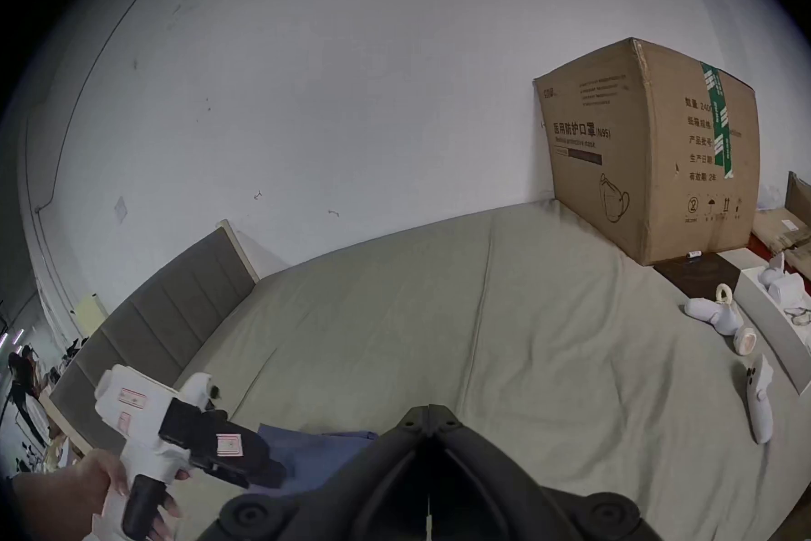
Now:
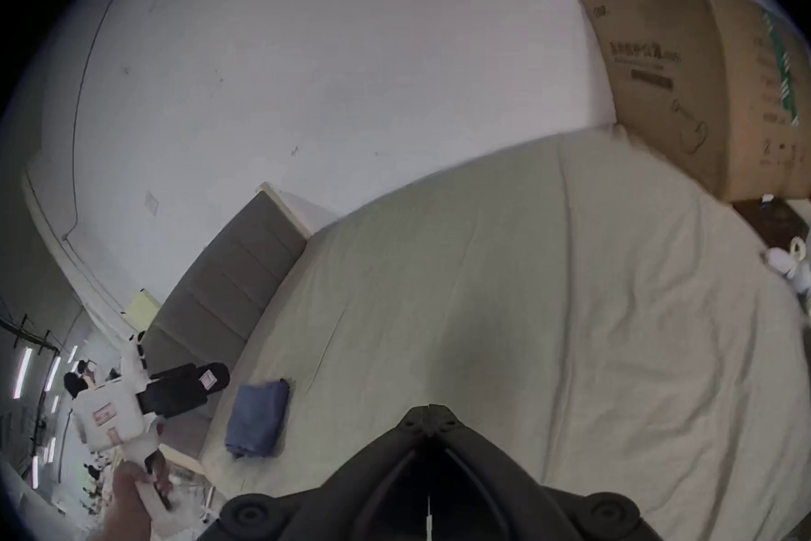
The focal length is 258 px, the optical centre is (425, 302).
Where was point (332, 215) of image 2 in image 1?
[282, 263]
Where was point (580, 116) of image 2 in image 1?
[519, 193]
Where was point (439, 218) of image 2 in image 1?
[371, 278]
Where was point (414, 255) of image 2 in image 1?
[342, 309]
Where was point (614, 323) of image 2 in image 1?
[508, 378]
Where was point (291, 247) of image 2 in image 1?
[238, 288]
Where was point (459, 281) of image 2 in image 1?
[374, 336]
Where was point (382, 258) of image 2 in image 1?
[315, 309]
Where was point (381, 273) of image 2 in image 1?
[311, 323]
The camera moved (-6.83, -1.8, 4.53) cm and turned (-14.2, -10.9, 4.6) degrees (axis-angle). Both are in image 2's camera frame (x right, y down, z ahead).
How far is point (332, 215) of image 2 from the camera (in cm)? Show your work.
Same point in image 1: (282, 263)
Lens distortion: too large to triangulate
Estimated depth ≈ 118.5 cm
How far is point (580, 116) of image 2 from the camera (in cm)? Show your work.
Same point in image 1: (519, 193)
Lens distortion: too large to triangulate
Estimated depth ≈ 67.7 cm
